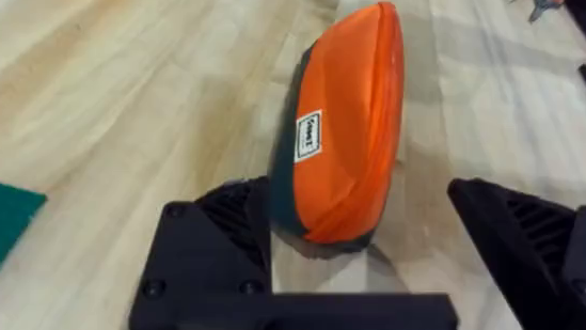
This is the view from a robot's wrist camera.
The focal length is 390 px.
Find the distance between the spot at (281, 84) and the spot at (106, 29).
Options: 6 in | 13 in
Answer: 6 in
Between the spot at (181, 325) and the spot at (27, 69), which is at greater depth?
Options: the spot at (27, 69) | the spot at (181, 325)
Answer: the spot at (27, 69)
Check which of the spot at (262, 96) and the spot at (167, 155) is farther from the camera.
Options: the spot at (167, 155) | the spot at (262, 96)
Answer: the spot at (262, 96)
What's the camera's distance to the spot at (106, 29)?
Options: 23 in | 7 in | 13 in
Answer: 13 in
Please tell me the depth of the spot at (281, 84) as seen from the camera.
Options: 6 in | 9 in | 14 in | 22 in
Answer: 14 in
